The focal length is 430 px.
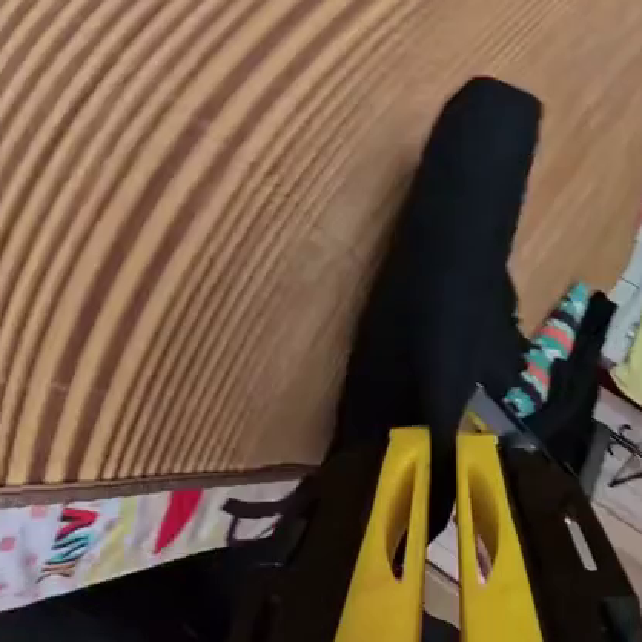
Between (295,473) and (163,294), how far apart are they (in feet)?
0.606

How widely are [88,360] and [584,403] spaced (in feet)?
3.127

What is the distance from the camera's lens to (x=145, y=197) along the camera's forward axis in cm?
13.7

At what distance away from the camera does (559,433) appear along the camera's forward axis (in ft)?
2.690

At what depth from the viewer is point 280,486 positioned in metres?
0.289

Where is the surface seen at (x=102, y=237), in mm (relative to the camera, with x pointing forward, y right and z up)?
(132, -69, 28)

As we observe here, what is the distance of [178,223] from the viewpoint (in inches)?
5.96

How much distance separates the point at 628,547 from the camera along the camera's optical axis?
1801mm

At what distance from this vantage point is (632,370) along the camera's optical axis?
6.022 feet

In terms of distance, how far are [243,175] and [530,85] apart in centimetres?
23.0

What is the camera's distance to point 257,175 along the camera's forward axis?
6.53 inches

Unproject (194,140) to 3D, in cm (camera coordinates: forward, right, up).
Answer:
(13.8, -4.3, 5.9)

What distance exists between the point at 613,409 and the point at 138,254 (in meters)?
2.560

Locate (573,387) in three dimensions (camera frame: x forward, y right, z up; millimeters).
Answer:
(781, 515, -120)

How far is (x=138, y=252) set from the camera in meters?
0.145

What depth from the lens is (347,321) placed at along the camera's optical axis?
0.848ft

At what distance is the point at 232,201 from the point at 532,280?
1.649 ft
